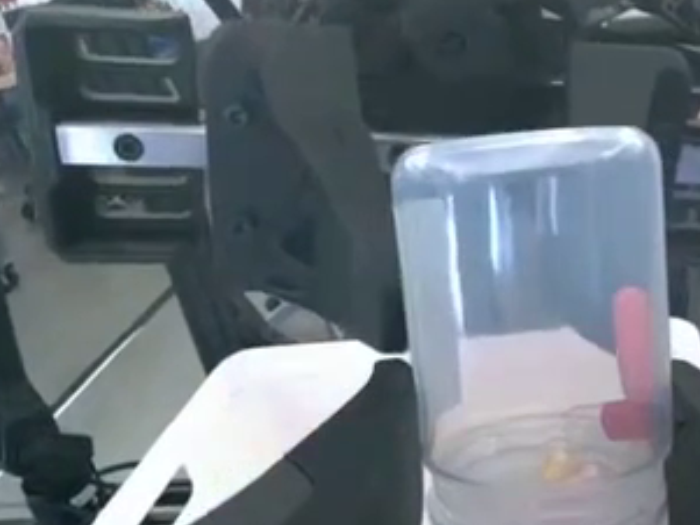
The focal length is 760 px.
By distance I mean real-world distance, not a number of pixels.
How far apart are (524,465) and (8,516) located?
2558 mm

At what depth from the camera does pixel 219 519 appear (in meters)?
0.066

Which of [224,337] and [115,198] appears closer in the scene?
[115,198]

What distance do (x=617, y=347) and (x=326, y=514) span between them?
0.042m

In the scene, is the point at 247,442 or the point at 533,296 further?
the point at 247,442

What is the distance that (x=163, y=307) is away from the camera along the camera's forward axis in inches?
138.91

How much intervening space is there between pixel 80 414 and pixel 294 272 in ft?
9.452

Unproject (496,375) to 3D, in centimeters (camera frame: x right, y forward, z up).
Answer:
(1.8, 9.0, -1.4)

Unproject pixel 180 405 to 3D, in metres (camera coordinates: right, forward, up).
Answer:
(-0.576, 2.715, -0.498)

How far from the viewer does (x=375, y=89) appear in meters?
0.181

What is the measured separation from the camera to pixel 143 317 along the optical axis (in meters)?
3.506

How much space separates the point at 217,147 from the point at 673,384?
0.348 feet

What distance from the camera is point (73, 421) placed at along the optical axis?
2793mm

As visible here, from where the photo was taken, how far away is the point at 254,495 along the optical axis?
0.228 ft

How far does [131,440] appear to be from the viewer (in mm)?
2595

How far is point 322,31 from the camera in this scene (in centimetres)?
15.4

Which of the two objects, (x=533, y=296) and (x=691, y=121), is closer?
(x=533, y=296)

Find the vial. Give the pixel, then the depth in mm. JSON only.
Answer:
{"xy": [536, 377], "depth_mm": 88}
